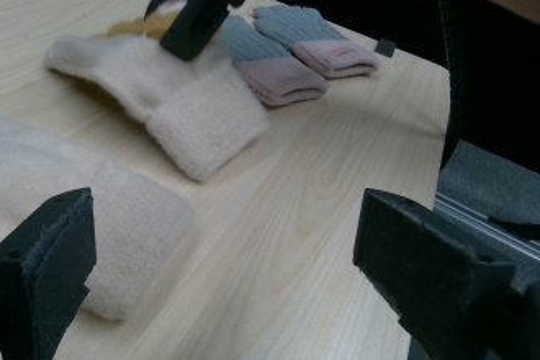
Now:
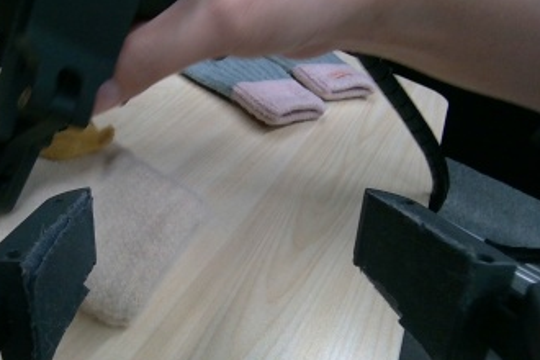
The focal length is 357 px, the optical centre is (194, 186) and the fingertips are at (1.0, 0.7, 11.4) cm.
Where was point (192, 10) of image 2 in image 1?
out of view
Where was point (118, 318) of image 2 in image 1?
[116, 313]
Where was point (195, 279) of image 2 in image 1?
[195, 269]
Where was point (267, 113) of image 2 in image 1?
[267, 93]
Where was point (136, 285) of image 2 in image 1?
[133, 278]
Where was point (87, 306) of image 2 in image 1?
[85, 303]
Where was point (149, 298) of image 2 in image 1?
[148, 291]
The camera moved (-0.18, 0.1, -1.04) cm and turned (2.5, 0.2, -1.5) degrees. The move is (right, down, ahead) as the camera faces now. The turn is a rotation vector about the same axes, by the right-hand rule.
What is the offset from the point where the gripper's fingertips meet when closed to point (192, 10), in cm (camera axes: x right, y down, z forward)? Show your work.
Same point in image 1: out of view, so can't triangulate
Estimated depth ≈ 12.8 cm
Right of the camera = (x - centre x) * depth / focal length = (192 - 194) * 12.8 / 357 = -0.1 cm
Down from the camera = (y - centre y) * depth / focal length = (10 - 186) * 12.8 / 357 = -6.3 cm
Offset = (right, down, depth) - fingertips = (-0.1, -6.3, 12.8) - (1.0, 0.7, 11.4) = (-1.1, -7.0, 1.4) cm
Between the fingers? no
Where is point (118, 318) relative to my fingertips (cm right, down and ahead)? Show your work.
Same point in image 1: (116, 313)
Lens distortion: small
With the camera's turn undone = (116, 313) rotated by (-2.5, -0.2, 1.5) degrees = (110, 329)
Shift in y = 329 - 318 = 11 px
Pixels from centre = 329 - 186 = 143 px
Depth = (focal length * move down - pixels from centre * move ahead) / shift = (357 * 0.1 - 143 * (-1.04)) / 11 = (35.7 - (-148.72)) / 11 = 184.42 / 11 = 16.8 cm
Right of the camera = (x - centre x) * depth / focal length = (118 - 194) * 16.8 / 357 = -3.6 cm
Down from the camera = (y - centre y) * depth / focal length = (318 - 186) * 16.8 / 357 = 6.2 cm
Offset = (right, down, depth) - fingertips = (-3.6, 6.2, 16.8) - (1.0, 0.7, 11.4) = (-4.6, 5.5, 5.4) cm
Between the fingers? no
